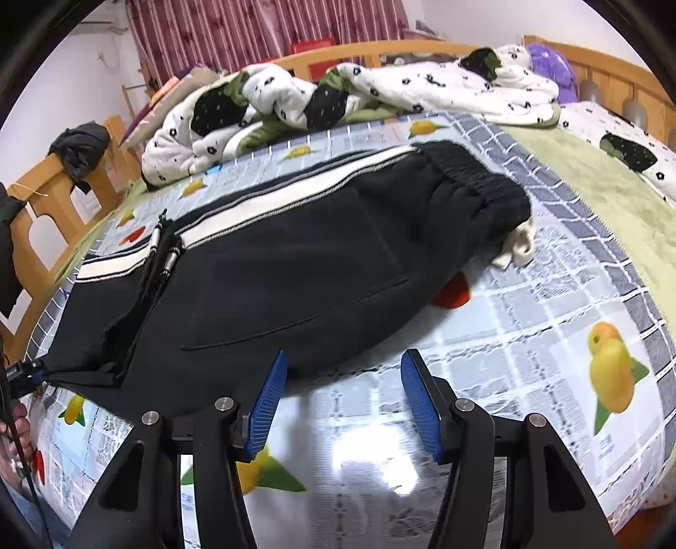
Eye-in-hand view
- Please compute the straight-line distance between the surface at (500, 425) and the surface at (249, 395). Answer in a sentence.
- The vector from the surface at (500, 425) to the surface at (249, 395) has a length of 0.086 meters.
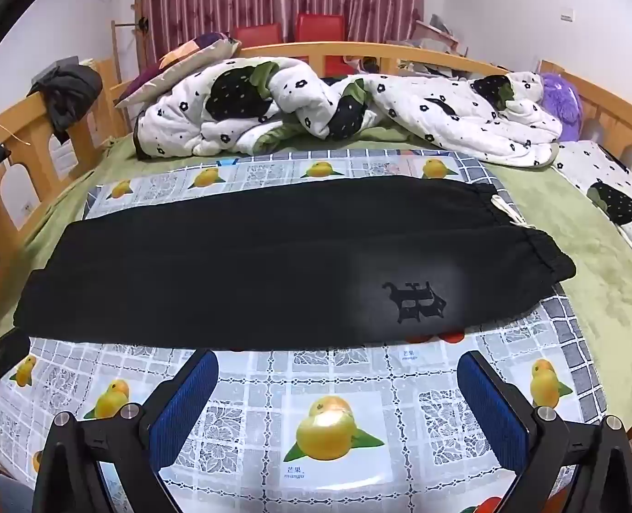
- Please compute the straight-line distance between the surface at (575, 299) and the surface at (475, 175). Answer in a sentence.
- The vector from the surface at (575, 299) to the surface at (475, 175) has a length of 0.327 meters.
